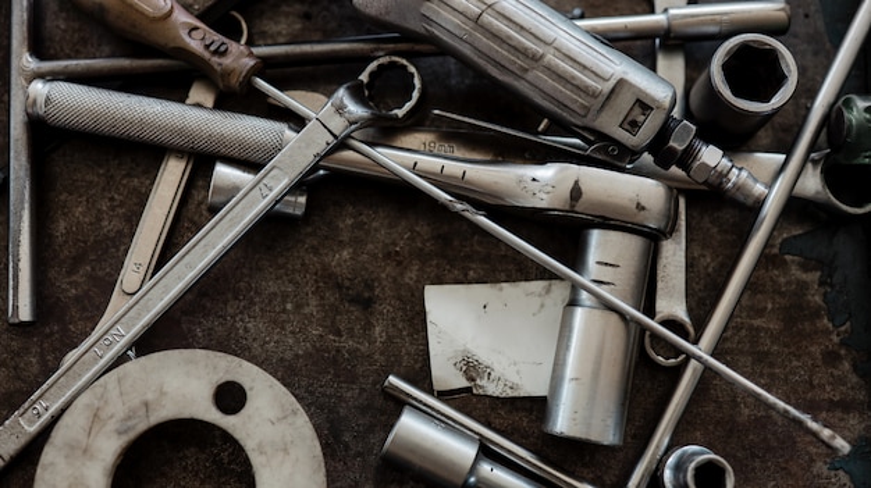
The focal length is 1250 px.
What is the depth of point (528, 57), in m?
0.464
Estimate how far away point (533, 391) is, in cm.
49.3
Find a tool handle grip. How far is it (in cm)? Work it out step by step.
Location: (157, 121)
Edge pixels: (29, 99), (285, 143)
Size in pixels = sqrt((285 - 29)^2 + (143 - 99)^2) = 260 px
True size ≈ 10.1 cm
Depth = focal length * true size / size in pixels = 1250 * 10.1 / 260 = 48.6 cm
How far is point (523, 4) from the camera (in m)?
0.464
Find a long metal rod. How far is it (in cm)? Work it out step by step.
Location: (578, 280)
Edge pixels: (252, 79), (849, 446)
Size in pixels = sqrt((849 - 252)^2 + (446 - 79)^2) = 701 px
True size ≈ 26.0 cm
Depth = focal length * true size / size in pixels = 1250 * 26.0 / 701 = 46.4 cm
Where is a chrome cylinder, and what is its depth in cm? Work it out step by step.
Location: (597, 341)
Edge pixels: (580, 438), (619, 232)
Size in pixels = sqrt((619 - 580)^2 + (438 - 232)^2) = 210 px
True size ≈ 7.9 cm
Depth = focal length * true size / size in pixels = 1250 * 7.9 / 210 = 47.0 cm
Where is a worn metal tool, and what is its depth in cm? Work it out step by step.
Location: (273, 136)
Edge pixels: (28, 103), (668, 214)
Size in pixels = sqrt((668 - 28)^2 + (214 - 103)^2) = 650 px
True size ≈ 25.1 cm
Depth = focal length * true size / size in pixels = 1250 * 25.1 / 650 = 48.3 cm
